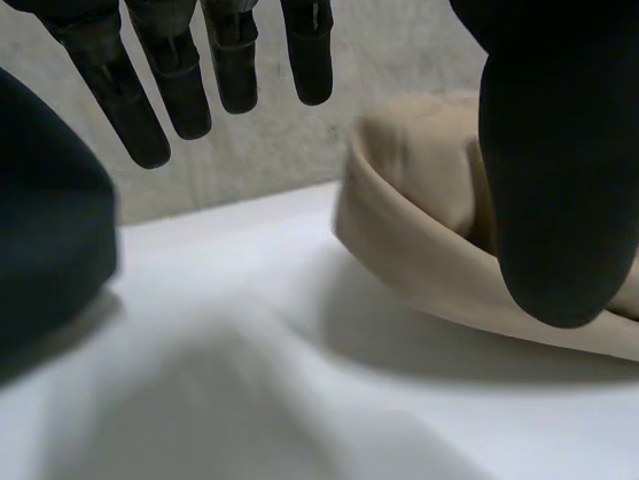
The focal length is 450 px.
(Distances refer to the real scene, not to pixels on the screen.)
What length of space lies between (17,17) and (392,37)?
0.487 m

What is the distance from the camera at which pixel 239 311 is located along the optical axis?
25.8 centimetres

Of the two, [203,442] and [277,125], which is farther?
[277,125]

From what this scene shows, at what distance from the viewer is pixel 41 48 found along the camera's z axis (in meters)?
0.481

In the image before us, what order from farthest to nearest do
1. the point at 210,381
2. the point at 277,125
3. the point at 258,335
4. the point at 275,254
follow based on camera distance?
the point at 277,125 > the point at 275,254 > the point at 258,335 > the point at 210,381

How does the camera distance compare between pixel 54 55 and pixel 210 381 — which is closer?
pixel 210 381

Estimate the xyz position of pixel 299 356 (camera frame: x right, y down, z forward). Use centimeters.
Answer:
(-0.9, 5.3, 20.4)

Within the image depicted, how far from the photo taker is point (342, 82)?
2.178 feet

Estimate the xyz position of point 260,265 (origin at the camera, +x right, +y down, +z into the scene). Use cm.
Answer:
(-4.3, 1.9, 33.0)

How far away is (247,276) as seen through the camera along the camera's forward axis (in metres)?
0.315

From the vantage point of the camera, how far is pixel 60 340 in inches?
9.55

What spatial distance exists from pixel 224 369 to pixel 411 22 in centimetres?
66.6

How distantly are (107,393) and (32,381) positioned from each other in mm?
44

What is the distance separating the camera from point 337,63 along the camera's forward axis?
65.5 centimetres

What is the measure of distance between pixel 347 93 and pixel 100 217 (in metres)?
0.514

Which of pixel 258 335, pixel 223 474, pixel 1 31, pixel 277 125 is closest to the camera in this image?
pixel 223 474

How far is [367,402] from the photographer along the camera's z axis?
0.169 metres

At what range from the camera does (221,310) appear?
26.2cm

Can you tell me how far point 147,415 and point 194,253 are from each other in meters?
0.229

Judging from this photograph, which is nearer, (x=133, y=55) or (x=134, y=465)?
(x=134, y=465)

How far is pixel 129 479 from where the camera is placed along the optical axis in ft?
0.462

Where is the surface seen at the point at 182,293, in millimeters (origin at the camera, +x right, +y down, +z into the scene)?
(-90, 35, 297)

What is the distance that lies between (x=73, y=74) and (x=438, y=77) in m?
0.539
